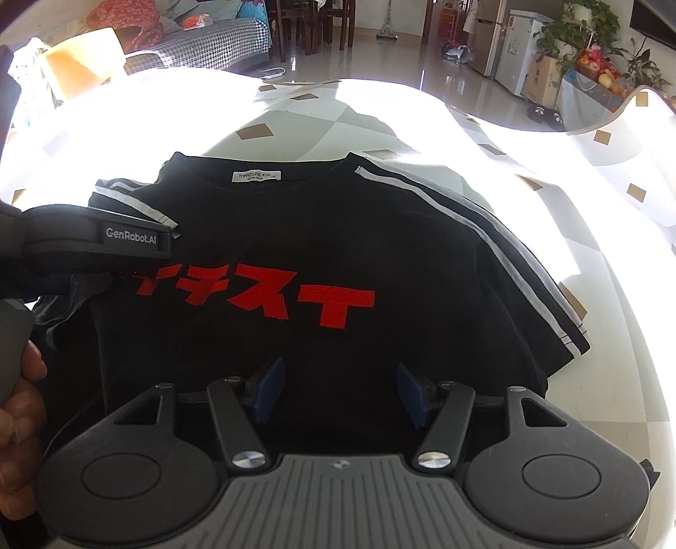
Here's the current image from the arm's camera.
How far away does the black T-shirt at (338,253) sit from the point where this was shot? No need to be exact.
About 20 centimetres.

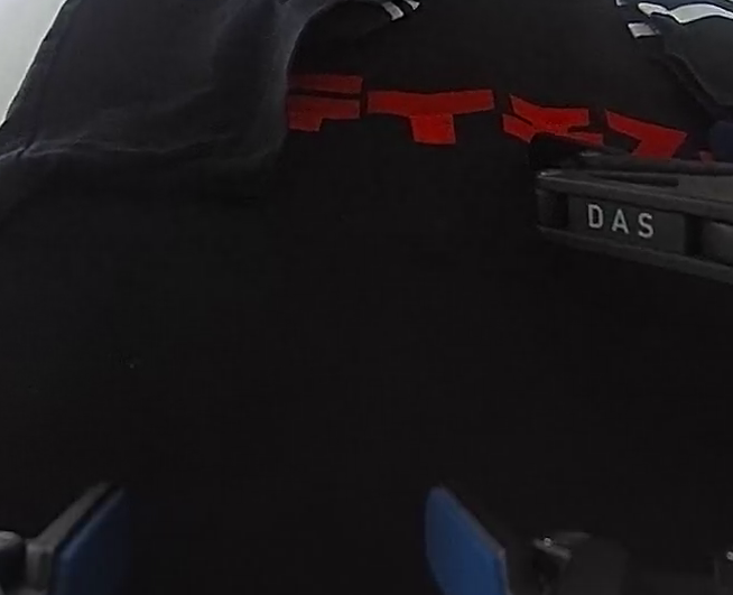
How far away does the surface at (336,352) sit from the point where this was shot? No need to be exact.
About 22 centimetres.

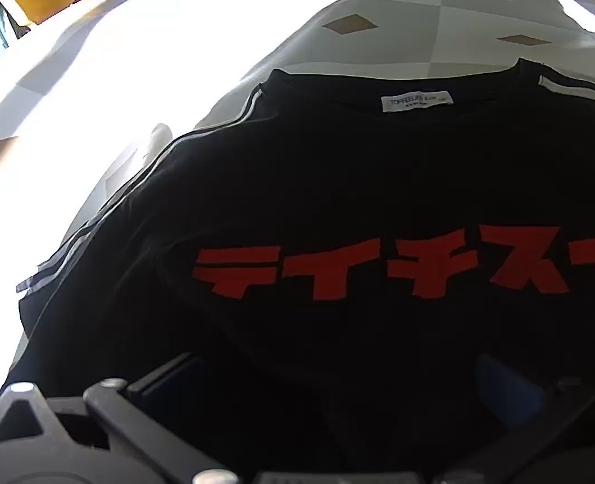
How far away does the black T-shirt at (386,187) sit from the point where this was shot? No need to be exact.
About 20 centimetres.

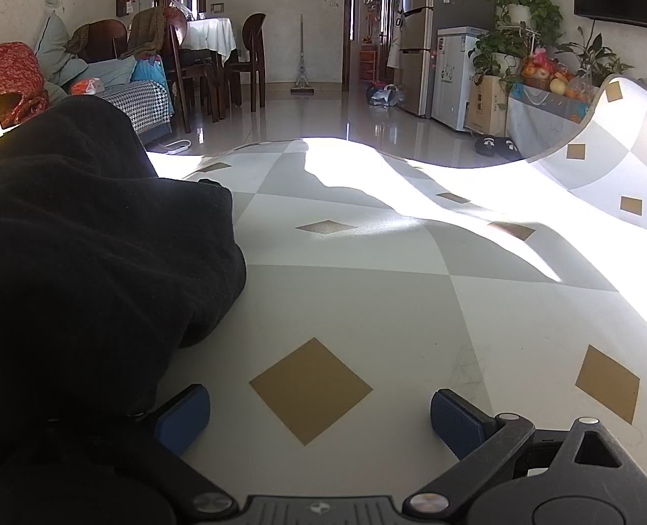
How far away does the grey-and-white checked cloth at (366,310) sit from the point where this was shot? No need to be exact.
About 21 centimetres.

